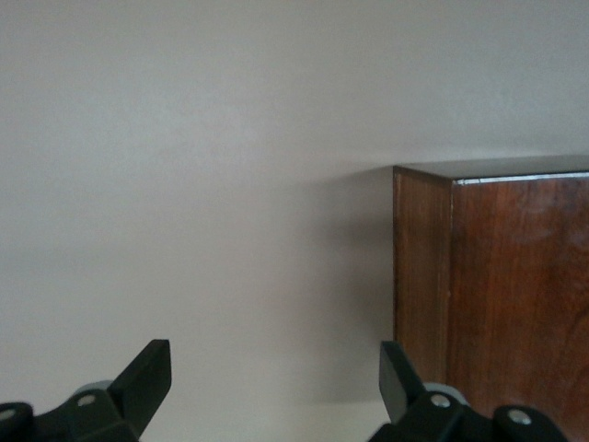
What's the z-distance of the spot at (486, 110) from the camera? A rough figure will do.

Approximately 52 cm.

What's the z-distance of the spot at (351, 222) from the camera? A rough figure will do.

Approximately 55 cm.

What's the z-distance of the spot at (162, 133) from the camera? A rough figure will do.

Approximately 53 cm.

What's the z-distance of the spot at (430, 363) from the camera? A rough figure will do.

Approximately 42 cm.

What's the z-distance of the spot at (62, 333) from the camera? A rough figure will do.

Approximately 60 cm.

What's the z-distance of the spot at (263, 138) from the camera? A rough figure will do.

Approximately 53 cm.

What's the camera's distance to the spot at (543, 145)? A rough figure will do.

Approximately 53 cm.

